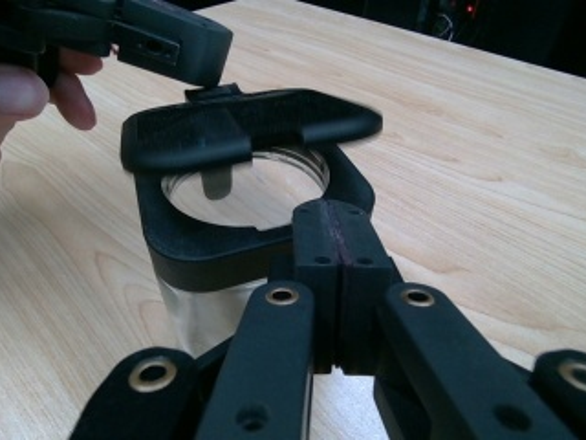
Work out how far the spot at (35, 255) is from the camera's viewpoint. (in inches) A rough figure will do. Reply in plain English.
The spot at (35, 255) has a depth from the camera of 8 inches.
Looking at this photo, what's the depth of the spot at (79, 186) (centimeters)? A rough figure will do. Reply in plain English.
The camera sees the spot at (79, 186) at a depth of 26 centimeters.
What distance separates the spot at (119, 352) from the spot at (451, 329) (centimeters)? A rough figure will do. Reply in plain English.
The estimated distance from the spot at (451, 329) to the spot at (119, 352) is 15 centimeters.
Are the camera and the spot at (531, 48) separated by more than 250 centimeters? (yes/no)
No
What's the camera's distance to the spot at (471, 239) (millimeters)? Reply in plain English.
The range from the camera to the spot at (471, 239) is 229 millimeters.
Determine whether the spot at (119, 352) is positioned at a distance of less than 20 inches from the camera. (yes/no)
Yes
